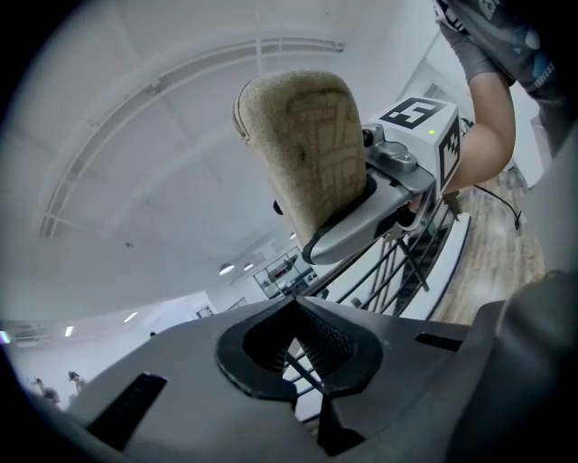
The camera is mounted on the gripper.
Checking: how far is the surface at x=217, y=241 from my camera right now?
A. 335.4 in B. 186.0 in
B
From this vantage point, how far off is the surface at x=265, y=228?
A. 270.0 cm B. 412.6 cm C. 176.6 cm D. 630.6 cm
D
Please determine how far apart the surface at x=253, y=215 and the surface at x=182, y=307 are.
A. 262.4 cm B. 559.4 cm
B
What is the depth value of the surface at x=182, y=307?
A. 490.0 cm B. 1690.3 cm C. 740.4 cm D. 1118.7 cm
A
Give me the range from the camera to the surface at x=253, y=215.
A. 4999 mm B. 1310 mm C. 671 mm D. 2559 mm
A
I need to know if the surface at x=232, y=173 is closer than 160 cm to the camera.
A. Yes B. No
B
